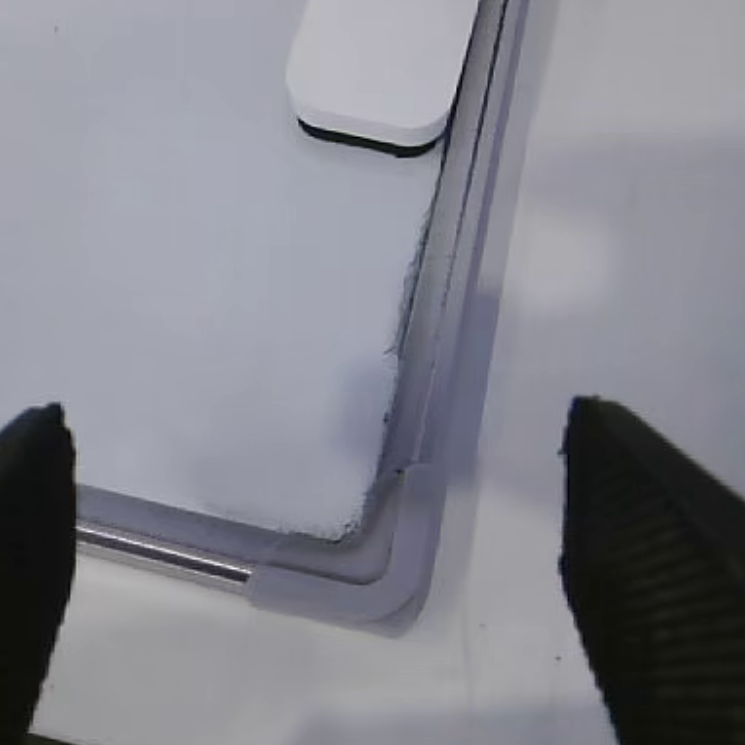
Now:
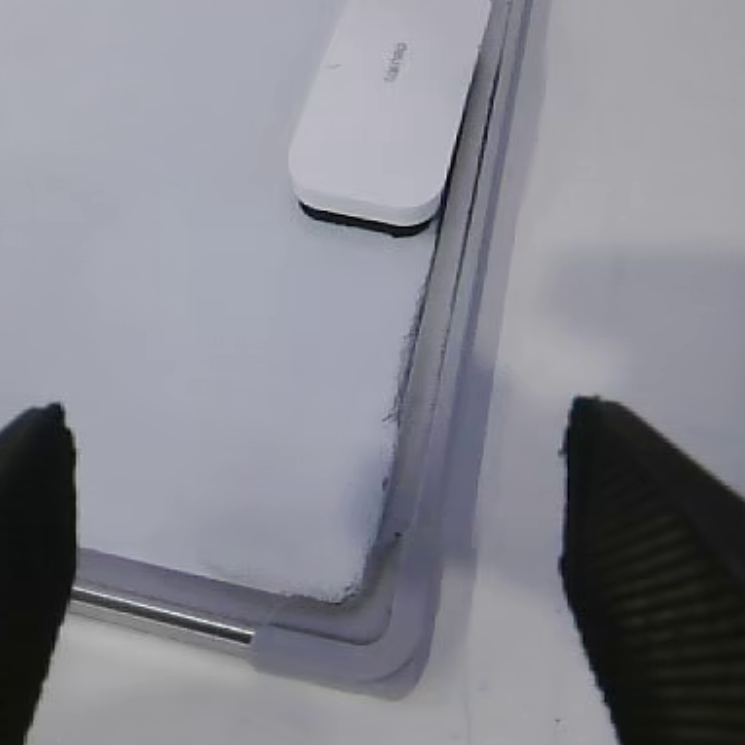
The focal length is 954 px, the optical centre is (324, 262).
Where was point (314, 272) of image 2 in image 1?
[314, 194]
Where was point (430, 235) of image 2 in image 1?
[436, 154]
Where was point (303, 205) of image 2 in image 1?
[301, 122]
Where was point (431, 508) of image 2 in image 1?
[433, 444]
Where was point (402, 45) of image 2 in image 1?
out of view
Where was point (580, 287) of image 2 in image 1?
[592, 212]
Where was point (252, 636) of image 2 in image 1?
[249, 575]
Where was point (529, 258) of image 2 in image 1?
[539, 180]
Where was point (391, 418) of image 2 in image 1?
[392, 351]
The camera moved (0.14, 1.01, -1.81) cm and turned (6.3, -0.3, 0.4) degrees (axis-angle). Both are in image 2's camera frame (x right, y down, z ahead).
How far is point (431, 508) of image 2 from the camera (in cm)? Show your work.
Match in image 1: (433, 444)
Lens distortion: small
With the camera's turn undone = (433, 444) rotated by (-6.3, 0.3, -0.4) degrees = (443, 555)
Parallax in y = 555 − 508 = 47 px
Pixels from centre = 555 − 262 = 293 px
Depth = (focal length × move down − pixels from centre × move ahead) / parallax = (954 × 1.01 − 293 × (-1.81)) / 47 = (963.54 − (-530.33)) / 47 = 1493.87 / 47 = 31.8 cm
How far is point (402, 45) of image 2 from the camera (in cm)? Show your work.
Match in image 1: out of view, so can't triangulate
Depth by eye ≈ 40.0 cm
